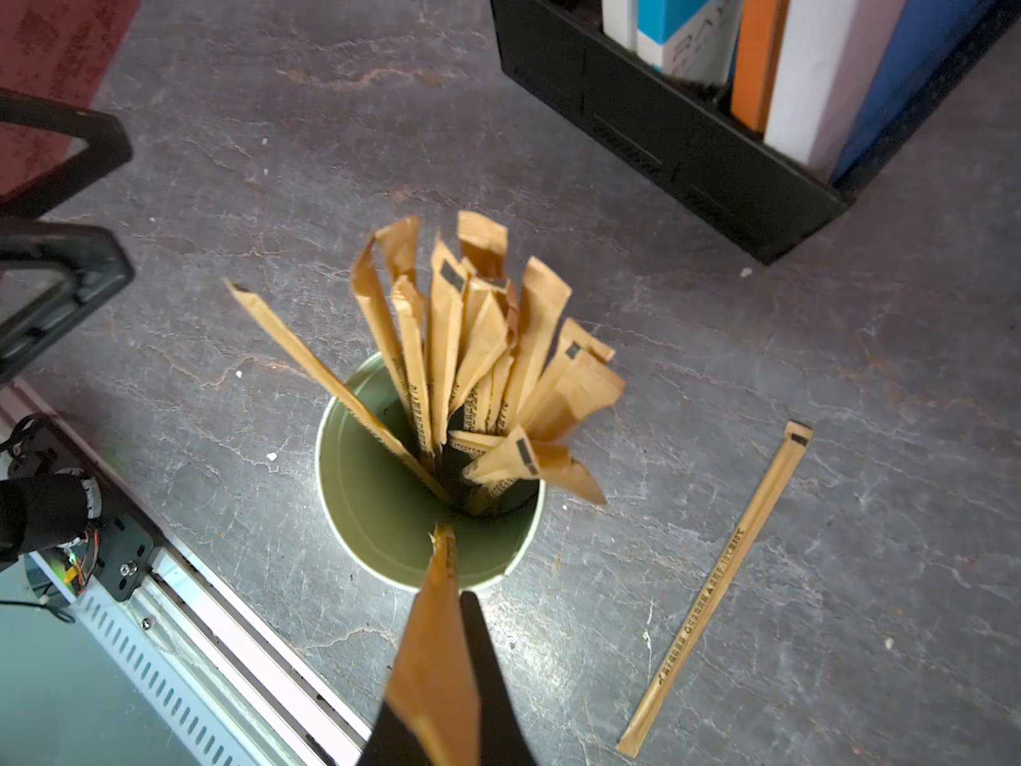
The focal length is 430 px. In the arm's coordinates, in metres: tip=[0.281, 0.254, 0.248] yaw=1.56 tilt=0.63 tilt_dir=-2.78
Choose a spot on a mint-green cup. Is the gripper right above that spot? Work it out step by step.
Mint-green cup: pixel (384, 514)
Where the gripper would land: (535, 487)
Error right in the picture ~ -0.071 m
Error up in the picture ~ -0.003 m
Picture right, in the arm's axes = (cos(yaw), sin(yaw)) = (cos(1.56), sin(1.56)) = (0.011, 1.000)
Picture up, in the arm's axes = (-sin(yaw), cos(yaw)) = (-1.000, 0.011)
Move = error right * picture right + error up * picture up = -0.071 * (0.011, 1.000) + (-0.003) * (-1.000, 0.011) = (0.002, -0.071) m
Target = tip + move = (0.281, 0.254) + (0.002, -0.071) = (0.283, 0.183) m
Distance to move = sqrt(0.002**2 + (-0.071)**2) = 0.071 m
Lined up (within 0.02 m)? 0.071 >= 0.02, so no
